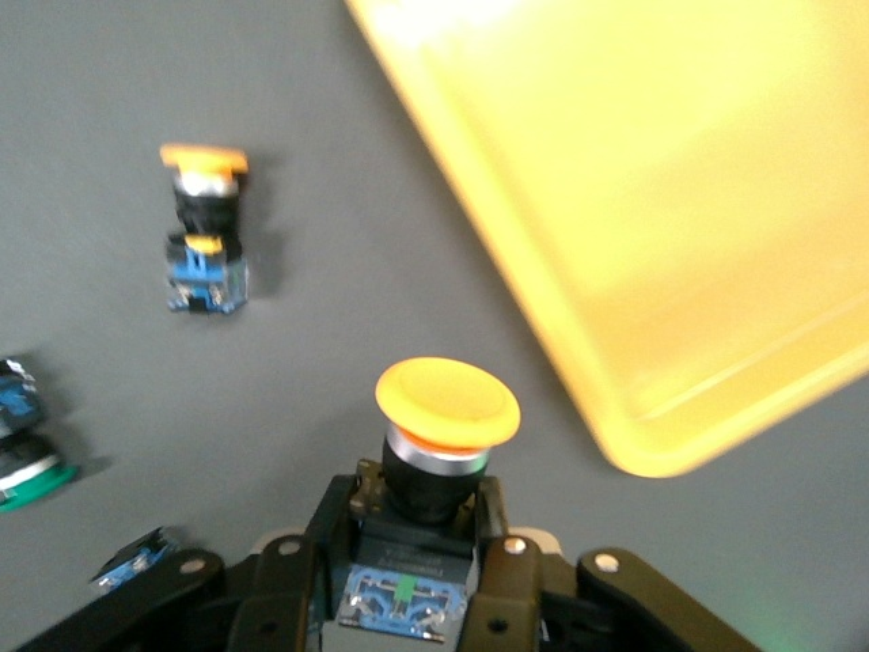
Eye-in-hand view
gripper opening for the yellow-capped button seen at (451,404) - 3.9 centimeters.
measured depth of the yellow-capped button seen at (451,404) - 13.9 centimeters.
